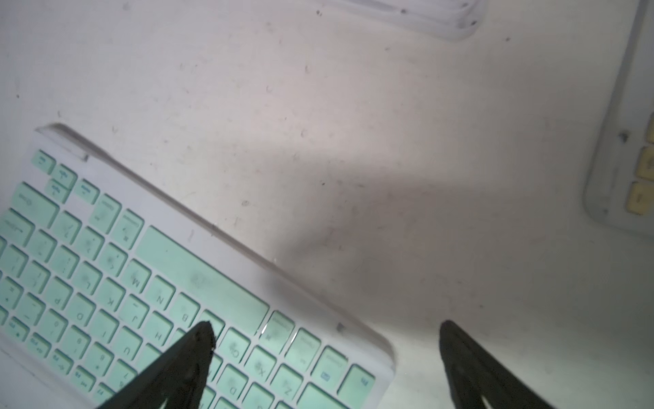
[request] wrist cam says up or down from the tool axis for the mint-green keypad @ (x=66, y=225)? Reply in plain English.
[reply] Going by the hand-eye camera, the hand must shift toward the mint-green keypad @ (x=66, y=225) up.
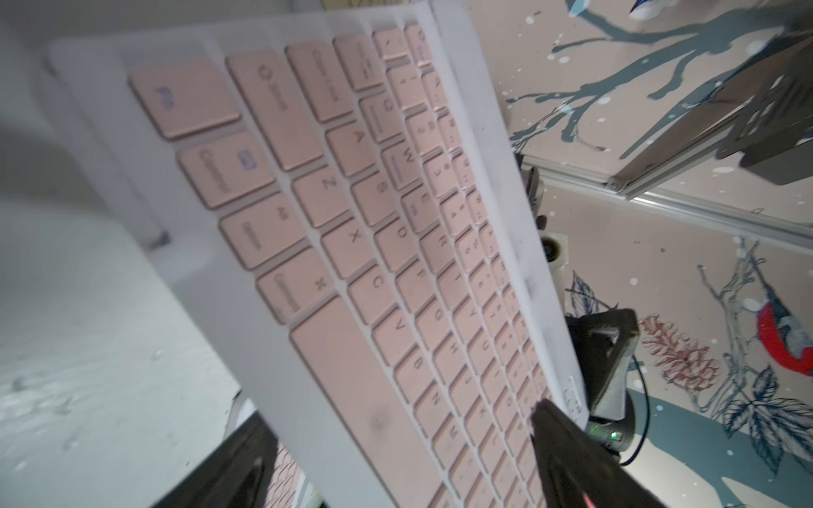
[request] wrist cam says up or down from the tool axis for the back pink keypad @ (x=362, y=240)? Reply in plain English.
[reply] Going by the hand-eye camera, the hand must shift toward the back pink keypad @ (x=362, y=240) up.
